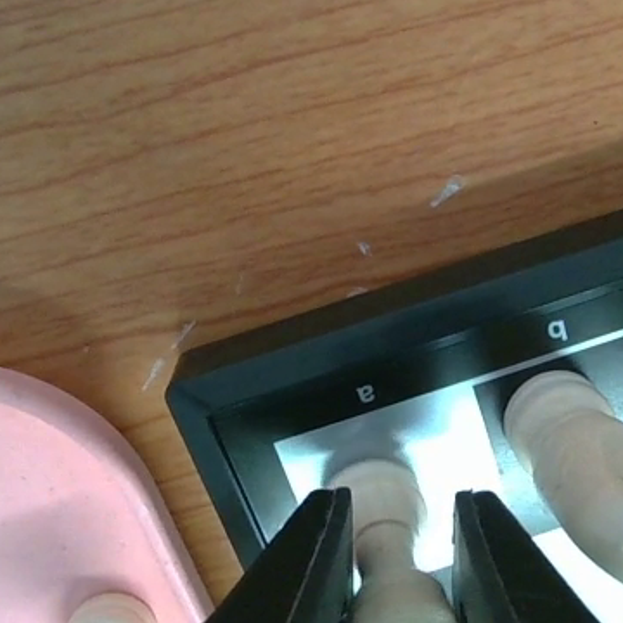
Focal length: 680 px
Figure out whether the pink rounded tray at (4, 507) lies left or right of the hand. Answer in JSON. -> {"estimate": "left"}
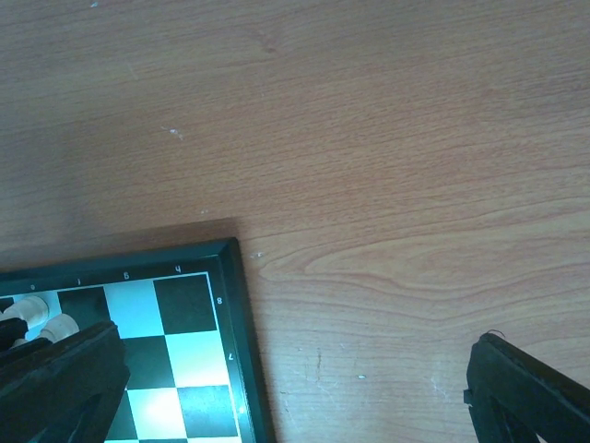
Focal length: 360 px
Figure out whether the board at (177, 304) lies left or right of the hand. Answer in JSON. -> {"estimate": "left"}
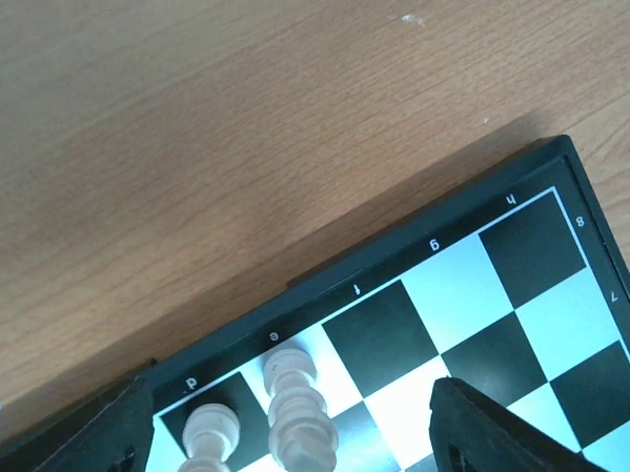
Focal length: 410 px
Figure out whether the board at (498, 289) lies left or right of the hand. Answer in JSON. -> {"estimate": "right"}
